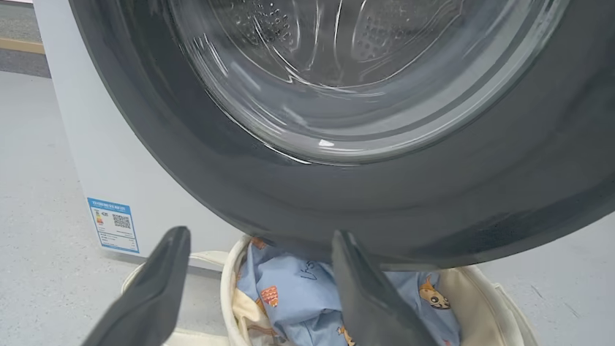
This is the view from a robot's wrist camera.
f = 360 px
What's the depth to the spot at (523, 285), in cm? 75.3 cm from the camera.
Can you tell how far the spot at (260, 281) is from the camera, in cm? The depth is 36.9 cm.
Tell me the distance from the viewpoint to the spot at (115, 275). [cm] Looks like 59.3 cm.
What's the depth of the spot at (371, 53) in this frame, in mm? Approximately 410 mm.
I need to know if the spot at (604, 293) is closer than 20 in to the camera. No.
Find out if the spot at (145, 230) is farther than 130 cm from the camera No.
